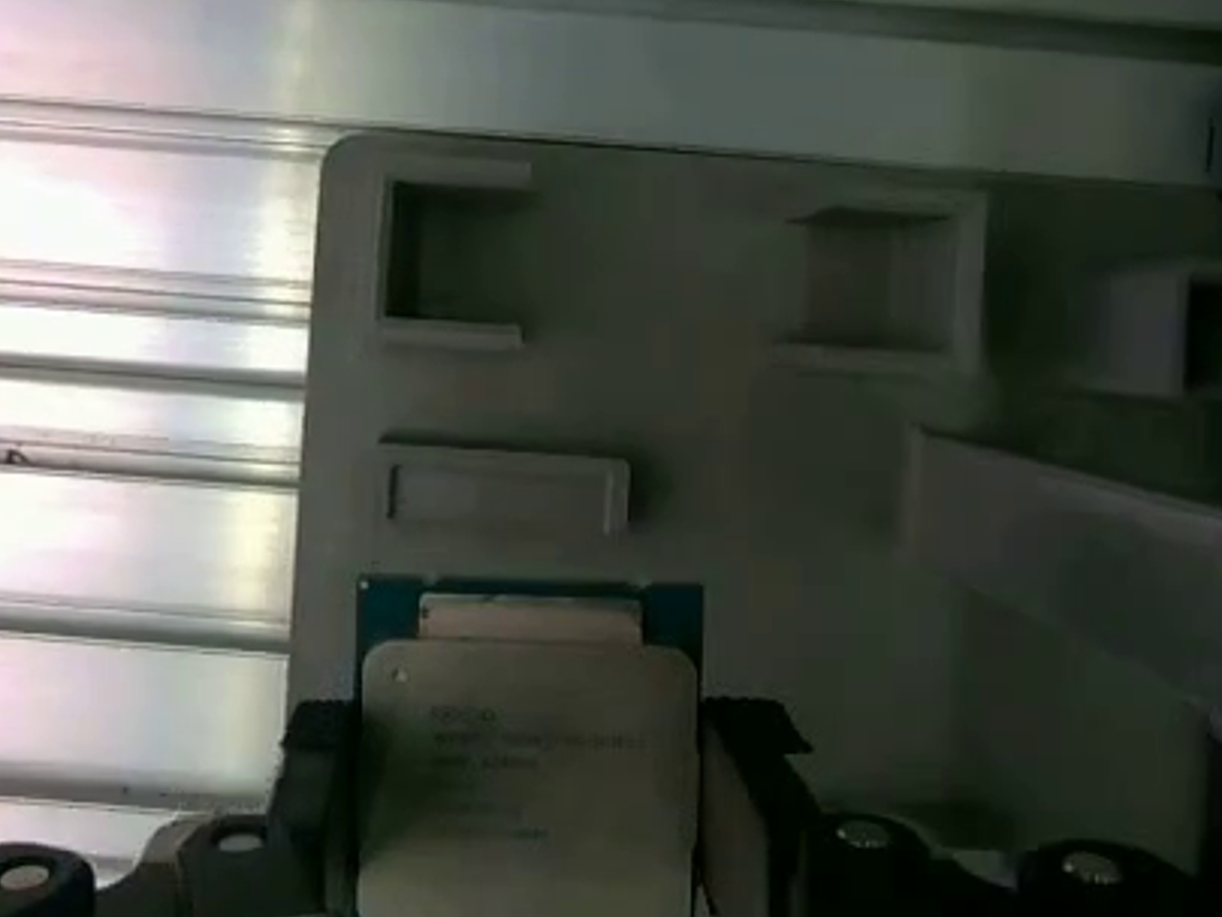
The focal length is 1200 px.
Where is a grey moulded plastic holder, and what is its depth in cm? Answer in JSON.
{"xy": [885, 294], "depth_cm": 27.2}
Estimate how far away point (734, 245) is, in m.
0.274
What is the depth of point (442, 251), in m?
0.274
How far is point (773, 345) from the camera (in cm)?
27.1
